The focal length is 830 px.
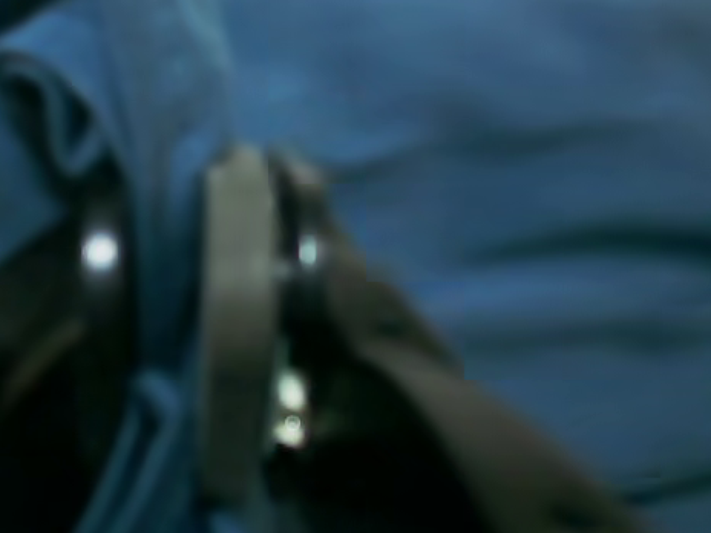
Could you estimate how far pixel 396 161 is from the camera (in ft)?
0.59

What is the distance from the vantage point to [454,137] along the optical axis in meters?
0.18

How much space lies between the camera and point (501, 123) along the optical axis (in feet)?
0.61

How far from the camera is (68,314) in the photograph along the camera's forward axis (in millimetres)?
86

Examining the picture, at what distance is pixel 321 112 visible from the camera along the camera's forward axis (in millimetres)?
174

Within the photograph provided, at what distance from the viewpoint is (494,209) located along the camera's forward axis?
188mm

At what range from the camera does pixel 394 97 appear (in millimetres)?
178

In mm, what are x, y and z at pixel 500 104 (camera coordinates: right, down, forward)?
(29, -34, 185)

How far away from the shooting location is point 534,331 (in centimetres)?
18.8

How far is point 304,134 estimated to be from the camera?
0.17 m
